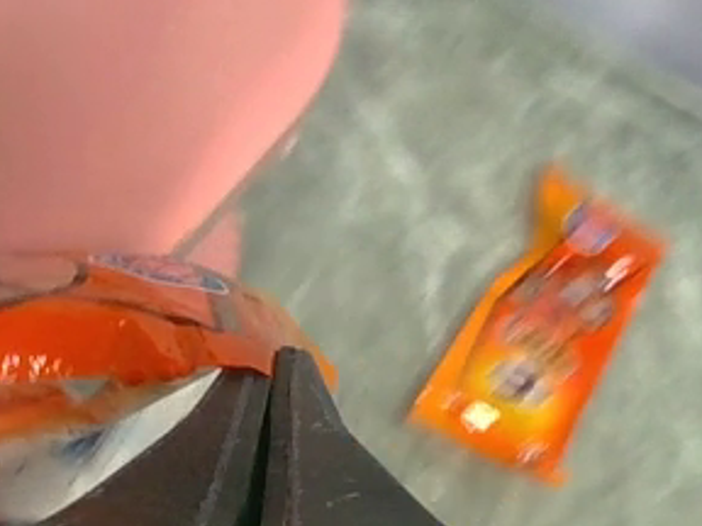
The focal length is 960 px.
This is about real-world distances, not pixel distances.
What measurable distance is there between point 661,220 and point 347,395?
221mm

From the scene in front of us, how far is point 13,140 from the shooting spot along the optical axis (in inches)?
8.54

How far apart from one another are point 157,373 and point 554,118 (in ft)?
1.466

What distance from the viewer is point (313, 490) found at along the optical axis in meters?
0.088

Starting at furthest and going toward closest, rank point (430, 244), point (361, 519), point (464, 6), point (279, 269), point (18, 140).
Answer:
point (464, 6) → point (430, 244) → point (279, 269) → point (18, 140) → point (361, 519)

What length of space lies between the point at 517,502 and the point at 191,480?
0.361 meters

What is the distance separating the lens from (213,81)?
243 mm

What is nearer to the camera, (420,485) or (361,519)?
(361,519)

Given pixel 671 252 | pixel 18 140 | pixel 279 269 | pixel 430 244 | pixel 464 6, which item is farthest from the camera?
pixel 464 6

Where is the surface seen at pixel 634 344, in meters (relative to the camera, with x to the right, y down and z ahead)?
(0.144, 0.041, 0.490)

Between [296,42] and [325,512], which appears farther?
[296,42]

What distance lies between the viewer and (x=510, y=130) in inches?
21.02

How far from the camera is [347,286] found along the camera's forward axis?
0.455 m

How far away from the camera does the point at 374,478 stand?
9.2cm

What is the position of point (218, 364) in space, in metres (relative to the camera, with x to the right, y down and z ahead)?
(-0.019, 0.015, 0.138)

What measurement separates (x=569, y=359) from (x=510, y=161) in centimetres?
12.4

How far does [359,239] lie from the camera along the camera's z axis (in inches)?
18.52

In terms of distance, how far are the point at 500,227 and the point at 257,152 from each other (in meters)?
0.281

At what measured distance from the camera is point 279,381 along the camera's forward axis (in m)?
0.125

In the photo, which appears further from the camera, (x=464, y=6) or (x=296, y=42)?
(x=464, y=6)

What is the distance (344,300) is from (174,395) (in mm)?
312

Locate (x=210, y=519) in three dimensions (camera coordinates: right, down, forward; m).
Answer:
(-0.012, 0.022, 0.081)

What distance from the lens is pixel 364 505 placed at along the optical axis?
0.085 m
